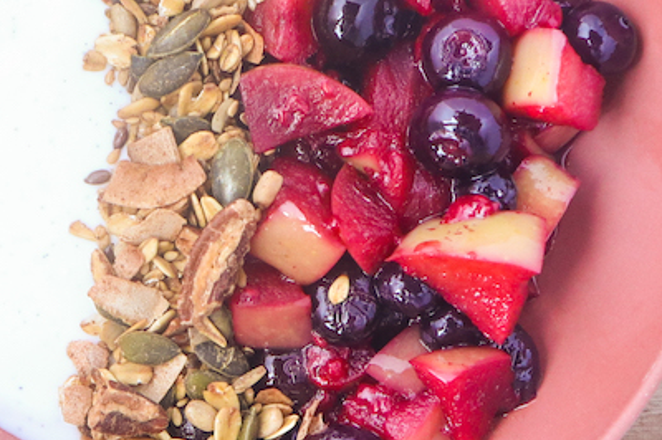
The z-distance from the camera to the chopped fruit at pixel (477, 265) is 22 centimeters.
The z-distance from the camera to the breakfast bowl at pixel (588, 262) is 24 centimeters.
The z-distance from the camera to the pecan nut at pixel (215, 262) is 23 centimeters.
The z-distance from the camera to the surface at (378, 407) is 23 centimeters.
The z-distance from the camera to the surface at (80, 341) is 24 centimeters.
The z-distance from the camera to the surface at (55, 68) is 24 centimeters.
